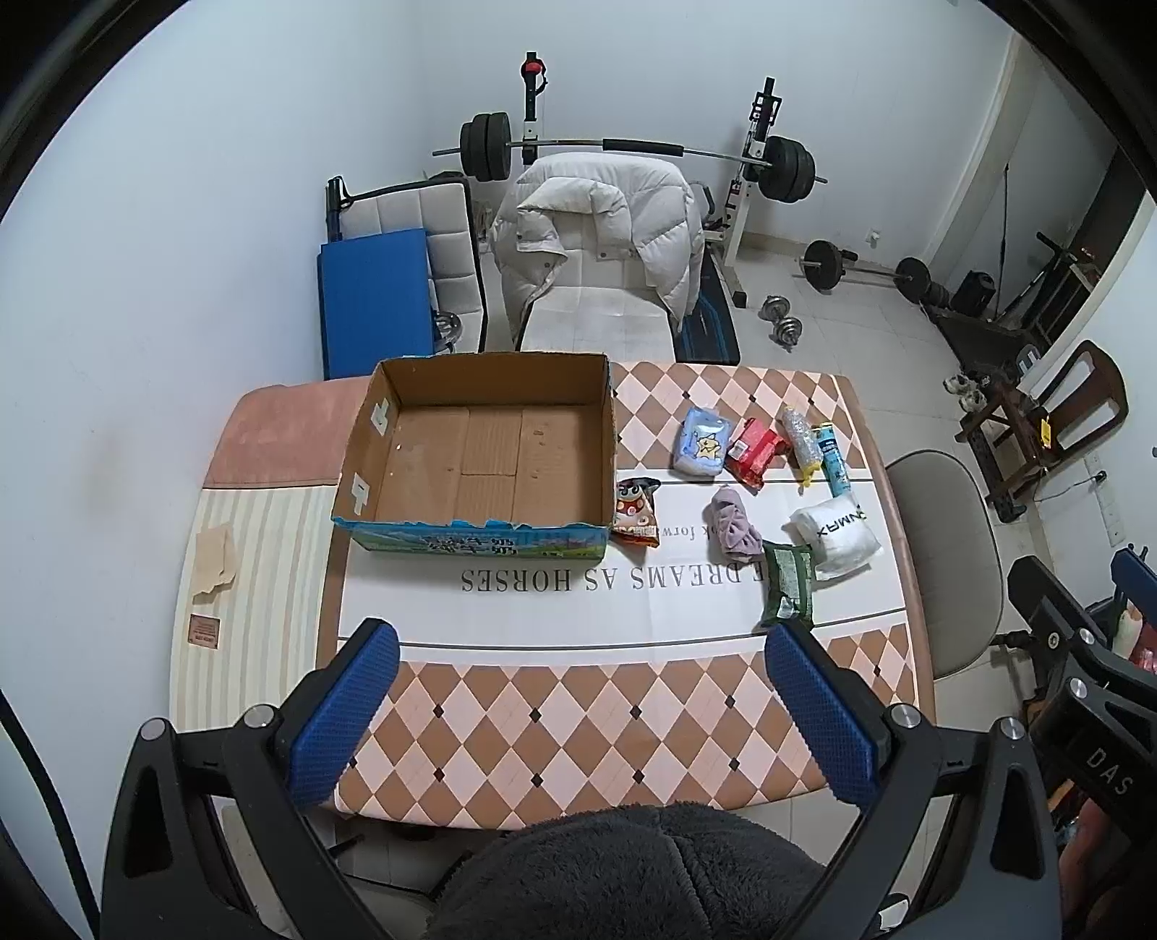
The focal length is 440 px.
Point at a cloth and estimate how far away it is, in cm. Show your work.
Location: (737, 536)
Edge pixels: (716, 492), (750, 561)
Span in the image = √((750 − 716)² + (561 − 492)²) = 77 px
Real span ≈ 10.4 cm
Distance from the camera = focal length × real span ÷ span in the image = 440 × 10.4 ÷ 77 = 59.4 cm
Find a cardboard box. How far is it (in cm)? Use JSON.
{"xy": [484, 452], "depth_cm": 64.3}
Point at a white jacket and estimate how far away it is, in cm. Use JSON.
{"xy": [641, 200], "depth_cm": 104.5}
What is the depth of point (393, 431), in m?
0.649
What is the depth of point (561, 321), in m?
1.221
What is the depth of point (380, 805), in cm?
41.2
